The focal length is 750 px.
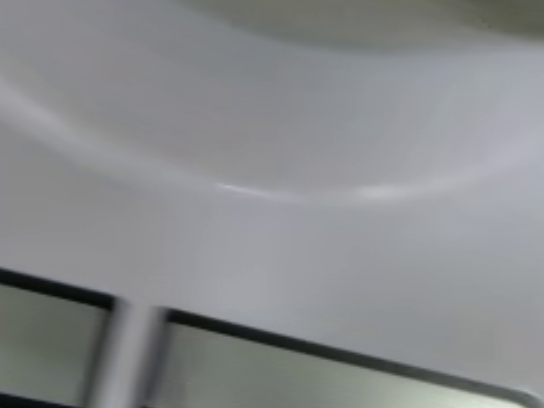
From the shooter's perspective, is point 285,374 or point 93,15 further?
point 285,374

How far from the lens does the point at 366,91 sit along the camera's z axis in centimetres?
10.6

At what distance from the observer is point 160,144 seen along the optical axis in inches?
3.89

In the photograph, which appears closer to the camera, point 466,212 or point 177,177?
point 177,177

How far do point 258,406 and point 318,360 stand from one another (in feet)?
0.039

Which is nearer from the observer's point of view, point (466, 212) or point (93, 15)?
point (93, 15)

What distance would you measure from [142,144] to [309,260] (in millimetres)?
32

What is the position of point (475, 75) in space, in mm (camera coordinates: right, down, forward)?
(29, -18, 112)

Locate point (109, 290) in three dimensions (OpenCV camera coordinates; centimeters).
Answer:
(-2.4, 1.3, 10.7)

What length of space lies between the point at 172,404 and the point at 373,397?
0.032 metres

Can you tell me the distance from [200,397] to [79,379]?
0.018 m

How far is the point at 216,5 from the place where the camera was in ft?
0.325

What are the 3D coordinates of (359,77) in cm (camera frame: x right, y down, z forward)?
(1.2, -1.7, 10.6)

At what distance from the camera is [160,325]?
0.109 meters

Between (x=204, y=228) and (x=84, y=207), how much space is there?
0.058 feet

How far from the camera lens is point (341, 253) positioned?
117mm

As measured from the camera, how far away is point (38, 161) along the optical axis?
10.4 centimetres

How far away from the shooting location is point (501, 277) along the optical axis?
0.125 m

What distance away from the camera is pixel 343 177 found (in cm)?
10.6

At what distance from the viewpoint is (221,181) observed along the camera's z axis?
102mm
